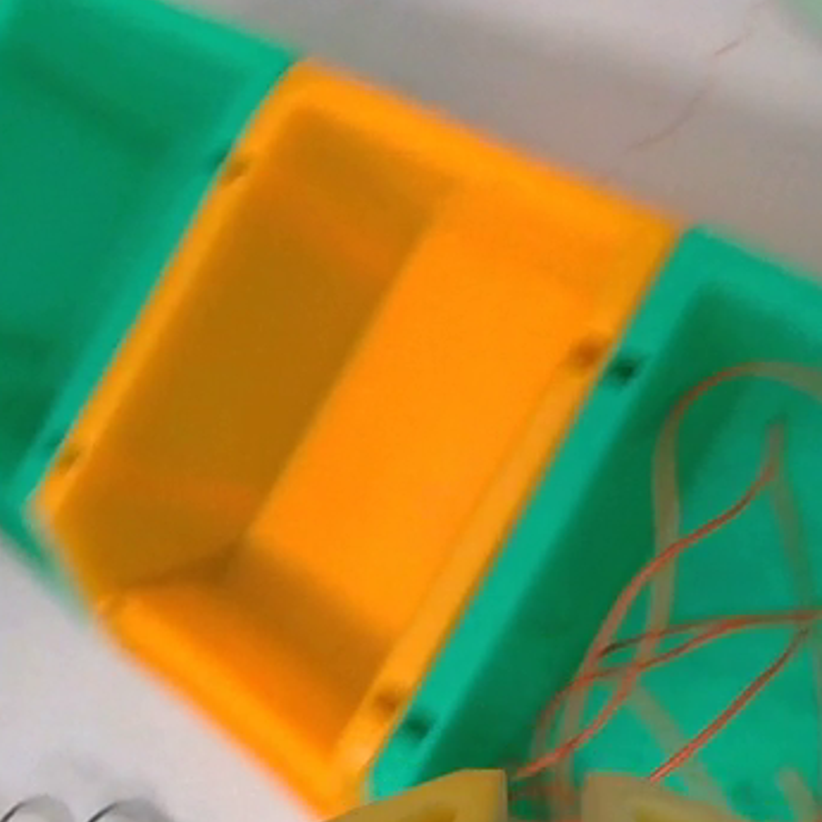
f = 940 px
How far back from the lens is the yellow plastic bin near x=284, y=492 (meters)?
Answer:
0.313
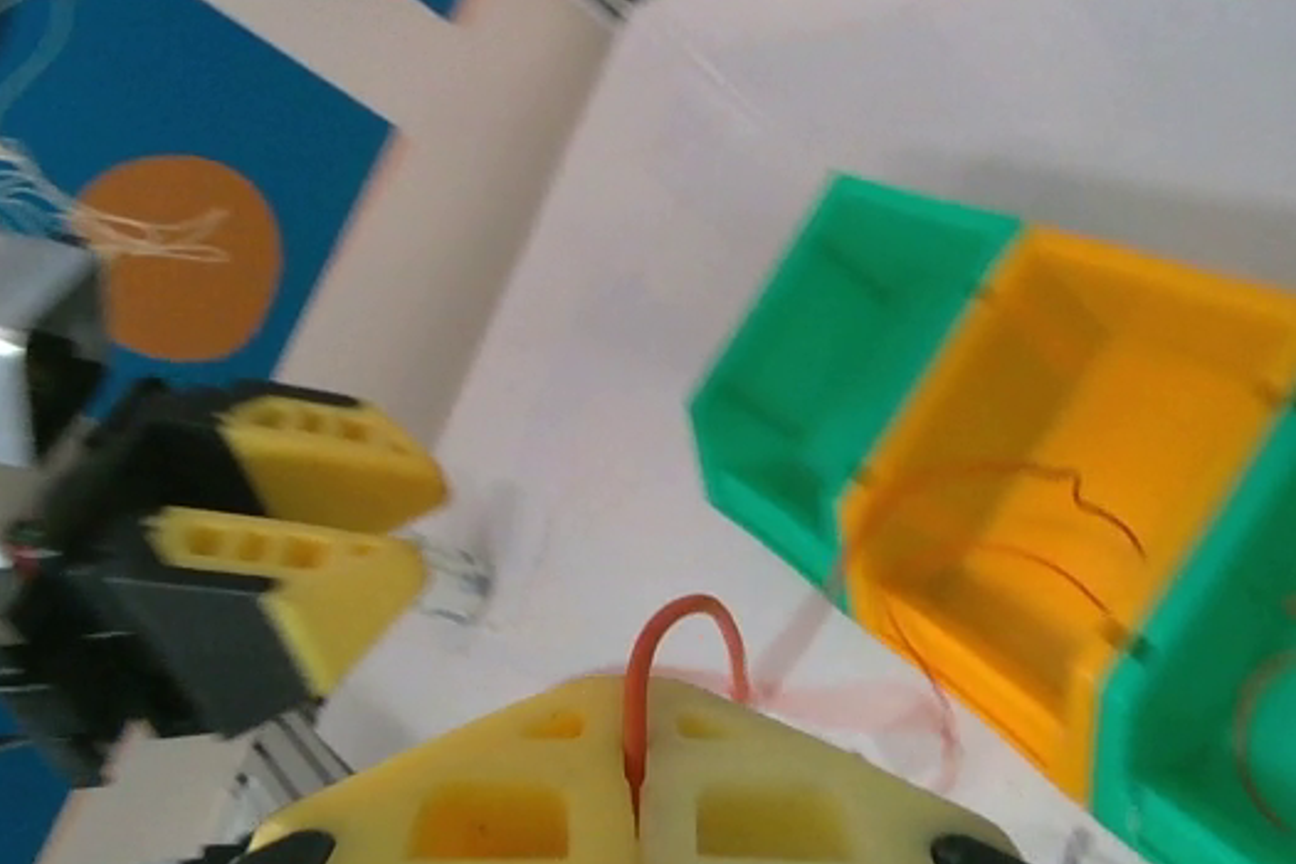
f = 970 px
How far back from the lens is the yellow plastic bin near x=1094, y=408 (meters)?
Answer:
0.417
